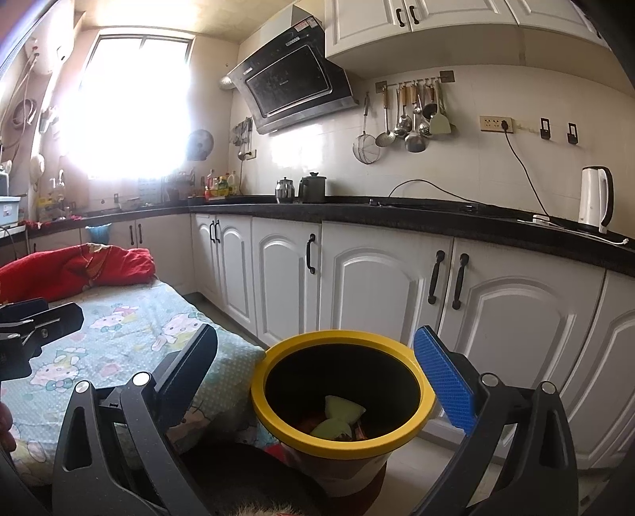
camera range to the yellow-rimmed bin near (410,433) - 21.2 cm
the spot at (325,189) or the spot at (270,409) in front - the spot at (270,409)
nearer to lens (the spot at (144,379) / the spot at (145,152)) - the spot at (144,379)
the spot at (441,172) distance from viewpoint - 94.4 cm
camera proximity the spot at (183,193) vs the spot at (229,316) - the spot at (229,316)
